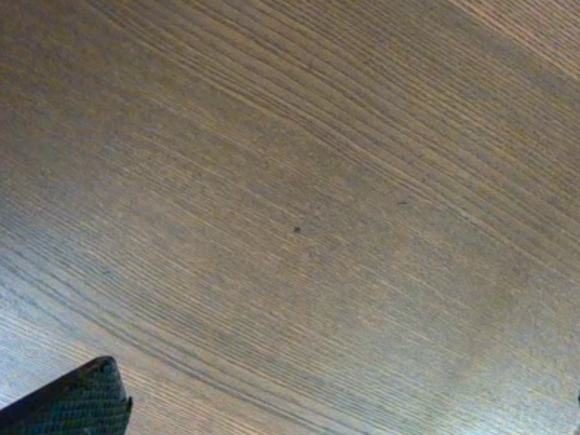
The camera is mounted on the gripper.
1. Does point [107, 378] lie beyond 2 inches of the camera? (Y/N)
Y
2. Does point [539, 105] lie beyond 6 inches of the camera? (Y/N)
Y
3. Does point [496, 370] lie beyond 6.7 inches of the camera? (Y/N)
Y
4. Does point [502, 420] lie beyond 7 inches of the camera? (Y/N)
Y
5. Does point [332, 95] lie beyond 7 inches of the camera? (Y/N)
Y
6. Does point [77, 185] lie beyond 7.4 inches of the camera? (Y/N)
Y
